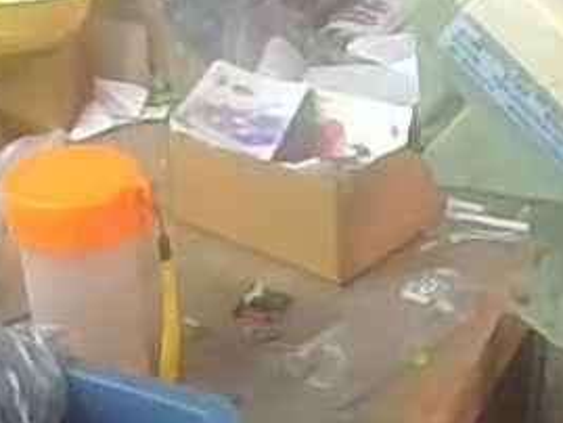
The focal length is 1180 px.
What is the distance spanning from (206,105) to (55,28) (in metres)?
0.203

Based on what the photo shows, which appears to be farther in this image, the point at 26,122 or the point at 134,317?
the point at 26,122

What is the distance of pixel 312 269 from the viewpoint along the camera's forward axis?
74.3cm

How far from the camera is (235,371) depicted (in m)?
0.665

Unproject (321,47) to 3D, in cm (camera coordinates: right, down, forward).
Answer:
(3.6, -15.1, 109.0)

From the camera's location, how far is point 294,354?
0.658 metres

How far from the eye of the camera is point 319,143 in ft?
2.705

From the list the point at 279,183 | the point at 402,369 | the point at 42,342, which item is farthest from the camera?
the point at 279,183

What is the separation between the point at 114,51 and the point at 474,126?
51.8 cm

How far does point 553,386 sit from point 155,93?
475 millimetres

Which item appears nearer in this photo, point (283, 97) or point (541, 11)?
point (541, 11)

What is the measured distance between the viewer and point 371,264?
0.750 meters

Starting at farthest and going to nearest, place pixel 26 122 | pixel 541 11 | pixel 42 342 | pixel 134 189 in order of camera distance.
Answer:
pixel 26 122 > pixel 134 189 > pixel 42 342 > pixel 541 11

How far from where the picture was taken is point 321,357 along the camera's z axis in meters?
0.656

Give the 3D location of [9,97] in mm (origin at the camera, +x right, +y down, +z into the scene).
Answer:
(-215, -90, 919)

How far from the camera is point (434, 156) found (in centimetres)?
56.0

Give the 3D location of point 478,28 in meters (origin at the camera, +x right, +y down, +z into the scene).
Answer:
(0.079, -0.074, 0.481)

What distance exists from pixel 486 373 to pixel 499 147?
0.659 ft

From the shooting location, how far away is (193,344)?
70.2 cm

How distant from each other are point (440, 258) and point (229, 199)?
5.58 inches

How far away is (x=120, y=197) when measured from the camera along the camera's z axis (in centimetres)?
58.6

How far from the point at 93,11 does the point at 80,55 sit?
39 mm

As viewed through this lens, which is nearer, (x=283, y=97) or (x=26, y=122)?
(x=283, y=97)
